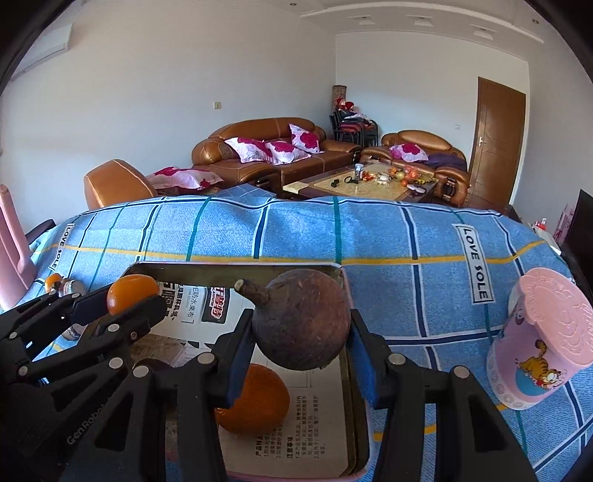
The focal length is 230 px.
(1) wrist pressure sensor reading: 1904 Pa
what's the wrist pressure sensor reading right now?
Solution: 1904 Pa
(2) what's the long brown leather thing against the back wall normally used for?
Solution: it's a sofa, so it's for sitting or lounging on.
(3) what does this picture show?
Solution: a black gripper is holding a dark round object with a short stem over a tray on a blue plaid cloth, with a living room behind it.
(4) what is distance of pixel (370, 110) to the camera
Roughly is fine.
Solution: Looks like 337 cm.
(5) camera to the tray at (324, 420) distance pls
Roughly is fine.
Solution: Around 12 cm.
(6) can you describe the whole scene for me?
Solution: in the foreground, black gripper arms reach over a blue plaid cloth with a tray lined with printed paper, some orange round items and a pink cup with a cartoon on it. behind that is a living room with brown leather seats, pink and white cushions and a cluttered coffee table. the walls are pale and there's a brown wooden door on the right.
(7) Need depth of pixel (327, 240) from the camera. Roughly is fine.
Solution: 23 cm.
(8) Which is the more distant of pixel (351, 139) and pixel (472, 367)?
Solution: Pixel (351, 139) is more distant.
